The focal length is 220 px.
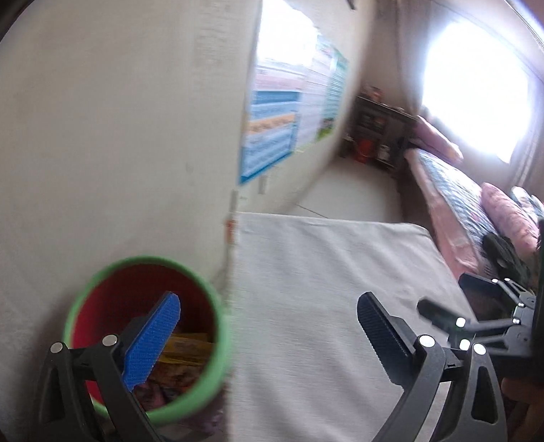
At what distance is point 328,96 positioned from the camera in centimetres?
109.6

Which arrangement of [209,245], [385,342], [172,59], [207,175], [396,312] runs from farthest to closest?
[209,245], [207,175], [396,312], [172,59], [385,342]

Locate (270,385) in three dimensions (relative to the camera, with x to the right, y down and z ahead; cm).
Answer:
(-0.1, 19.4, 20.8)

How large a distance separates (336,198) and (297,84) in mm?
964

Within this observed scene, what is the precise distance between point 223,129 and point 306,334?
0.454 meters

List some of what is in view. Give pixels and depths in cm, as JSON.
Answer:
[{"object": "blue poster", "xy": [279, 135], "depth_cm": 76.4}, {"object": "dark shelf", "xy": [380, 135], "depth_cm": 209.7}]

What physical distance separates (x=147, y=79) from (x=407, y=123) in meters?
2.478

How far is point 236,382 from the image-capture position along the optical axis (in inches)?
8.01

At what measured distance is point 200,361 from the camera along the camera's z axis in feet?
1.014

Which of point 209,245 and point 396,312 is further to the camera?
point 209,245

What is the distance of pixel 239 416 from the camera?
0.170 meters

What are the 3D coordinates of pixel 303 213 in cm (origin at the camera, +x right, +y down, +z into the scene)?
(18.8, -4.3, 129.7)

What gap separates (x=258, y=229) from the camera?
0.429 metres

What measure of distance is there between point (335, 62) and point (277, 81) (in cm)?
68.5

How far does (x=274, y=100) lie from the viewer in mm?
620

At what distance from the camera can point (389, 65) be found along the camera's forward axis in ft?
5.780

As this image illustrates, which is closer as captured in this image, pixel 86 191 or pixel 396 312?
pixel 86 191

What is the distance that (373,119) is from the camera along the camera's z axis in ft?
6.926
